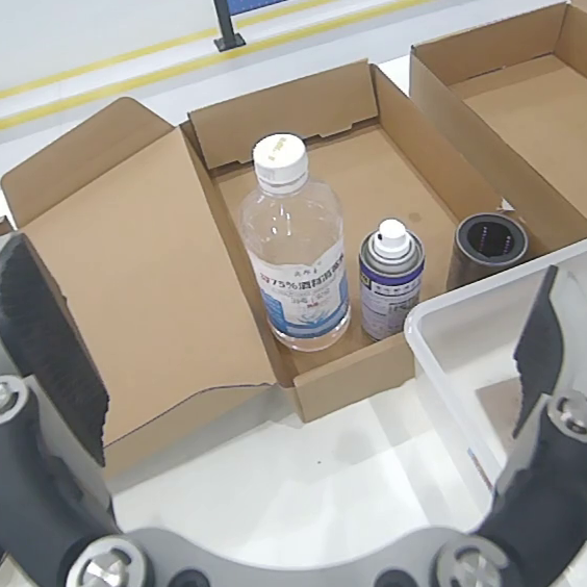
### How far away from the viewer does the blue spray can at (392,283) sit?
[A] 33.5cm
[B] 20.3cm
A

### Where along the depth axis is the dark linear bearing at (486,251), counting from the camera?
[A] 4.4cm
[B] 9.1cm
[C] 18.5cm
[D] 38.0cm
D

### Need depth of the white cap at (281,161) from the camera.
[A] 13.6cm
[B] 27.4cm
B

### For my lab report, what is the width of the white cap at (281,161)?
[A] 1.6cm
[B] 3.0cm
B

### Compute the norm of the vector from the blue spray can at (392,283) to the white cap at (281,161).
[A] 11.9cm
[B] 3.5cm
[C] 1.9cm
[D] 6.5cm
A

